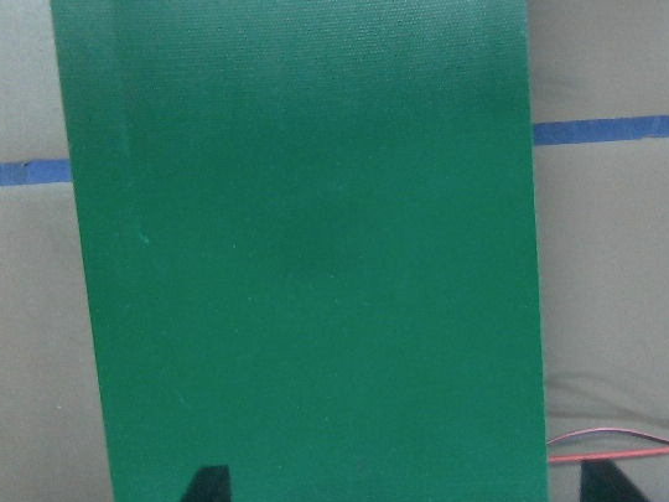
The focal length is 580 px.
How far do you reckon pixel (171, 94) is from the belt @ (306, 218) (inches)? The distance is about 2.3 in.
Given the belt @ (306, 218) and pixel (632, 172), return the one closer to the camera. The belt @ (306, 218) is closer.
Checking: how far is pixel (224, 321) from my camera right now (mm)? I'd estimate 190 mm.
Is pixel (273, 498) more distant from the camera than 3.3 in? Yep
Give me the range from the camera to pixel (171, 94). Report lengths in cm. Roughly 18.5 cm.
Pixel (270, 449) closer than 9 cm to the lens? Nope
